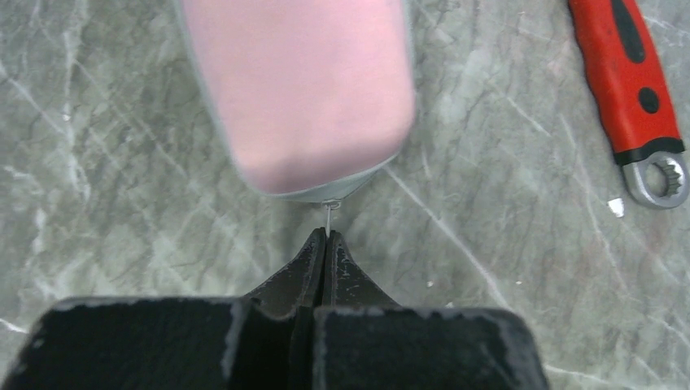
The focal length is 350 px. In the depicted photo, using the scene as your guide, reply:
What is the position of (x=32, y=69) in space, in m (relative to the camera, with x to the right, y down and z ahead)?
(-0.142, -0.058, 0.158)

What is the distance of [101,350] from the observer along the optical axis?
31 millimetres

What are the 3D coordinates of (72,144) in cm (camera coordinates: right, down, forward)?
(-12.1, -2.4, 15.5)

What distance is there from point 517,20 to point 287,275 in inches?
7.50

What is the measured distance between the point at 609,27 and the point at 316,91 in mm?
170

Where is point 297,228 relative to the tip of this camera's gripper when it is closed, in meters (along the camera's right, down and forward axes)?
(-0.015, -0.003, 0.011)

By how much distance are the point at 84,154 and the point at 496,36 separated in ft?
0.700

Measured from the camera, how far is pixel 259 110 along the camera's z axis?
0.116 m

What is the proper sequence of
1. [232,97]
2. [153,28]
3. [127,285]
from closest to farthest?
[232,97], [127,285], [153,28]

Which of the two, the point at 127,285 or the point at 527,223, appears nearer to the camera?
the point at 127,285

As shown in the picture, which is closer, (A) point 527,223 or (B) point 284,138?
(B) point 284,138

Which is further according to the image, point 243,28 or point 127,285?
point 127,285

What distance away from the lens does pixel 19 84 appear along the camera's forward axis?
15.6 centimetres

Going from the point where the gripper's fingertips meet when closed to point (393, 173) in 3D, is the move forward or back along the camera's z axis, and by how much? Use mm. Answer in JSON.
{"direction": "forward", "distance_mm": 21}

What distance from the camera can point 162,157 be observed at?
15.9cm

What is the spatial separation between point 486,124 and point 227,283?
5.83 inches

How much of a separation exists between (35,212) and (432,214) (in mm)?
176

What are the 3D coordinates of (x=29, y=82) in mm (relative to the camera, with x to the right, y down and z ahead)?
(-142, -52, 157)

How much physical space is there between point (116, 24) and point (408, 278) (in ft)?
0.602

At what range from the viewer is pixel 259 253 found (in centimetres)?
15.7

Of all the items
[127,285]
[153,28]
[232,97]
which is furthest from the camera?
[153,28]

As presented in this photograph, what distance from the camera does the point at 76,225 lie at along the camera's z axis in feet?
0.491

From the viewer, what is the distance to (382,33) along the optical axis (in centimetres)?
12.3

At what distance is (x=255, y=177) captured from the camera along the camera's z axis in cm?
11.7

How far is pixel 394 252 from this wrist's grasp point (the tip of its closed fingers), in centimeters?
3.4

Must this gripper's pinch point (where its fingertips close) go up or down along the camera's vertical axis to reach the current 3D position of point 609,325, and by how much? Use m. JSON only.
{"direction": "down", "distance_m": 0.045}

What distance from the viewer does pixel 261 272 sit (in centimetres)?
15.5
